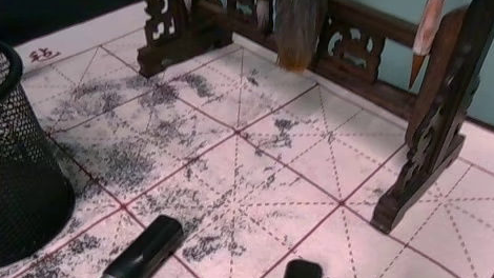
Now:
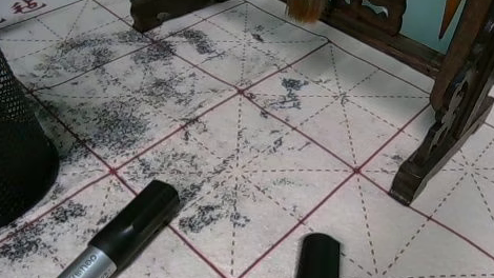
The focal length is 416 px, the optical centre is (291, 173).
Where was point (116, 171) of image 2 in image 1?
[126, 206]
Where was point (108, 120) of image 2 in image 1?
[118, 160]
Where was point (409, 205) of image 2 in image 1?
[388, 234]
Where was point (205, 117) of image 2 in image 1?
[205, 156]
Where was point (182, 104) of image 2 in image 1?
[185, 144]
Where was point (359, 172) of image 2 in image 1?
[344, 204]
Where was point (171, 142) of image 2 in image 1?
[175, 179]
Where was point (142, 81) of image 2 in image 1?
[148, 123]
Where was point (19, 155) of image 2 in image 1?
[42, 194]
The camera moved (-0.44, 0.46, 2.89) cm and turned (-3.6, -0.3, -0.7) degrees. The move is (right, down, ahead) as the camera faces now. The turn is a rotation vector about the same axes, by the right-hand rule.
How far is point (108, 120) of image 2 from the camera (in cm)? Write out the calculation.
In image 1: (118, 160)
Lens distortion: small
Without the rotation = (118, 160) rotated by (3.6, 0.3, 0.7) degrees = (120, 132)
Parallax in x = 120 - 108 = 12 px
Pixels from centre = 120 - 291 = -171 px
Depth = (focal length * move right - pixels from centre * move ahead) / parallax = (416 * (-0.44) - (-171) * 2.89) / 12 = (-183.04 - (-494.19)) / 12 = 311.15 / 12 = 25.9 cm
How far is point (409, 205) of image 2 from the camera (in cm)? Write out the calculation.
In image 1: (388, 234)
Lens distortion: small
Without the rotation = (388, 234) rotated by (3.6, 0.3, 0.7) degrees = (389, 209)
Parallax in x = 389 - 409 = -20 px
Pixels from centre = 389 - 291 = 98 px
Depth = (focal length * move right - pixels from centre * move ahead) / parallax = (416 * (-0.44) - 98 * 2.89) / (-20) = (-183.04 - 283.22) / (-20) = -466.26 / (-20) = 23.3 cm
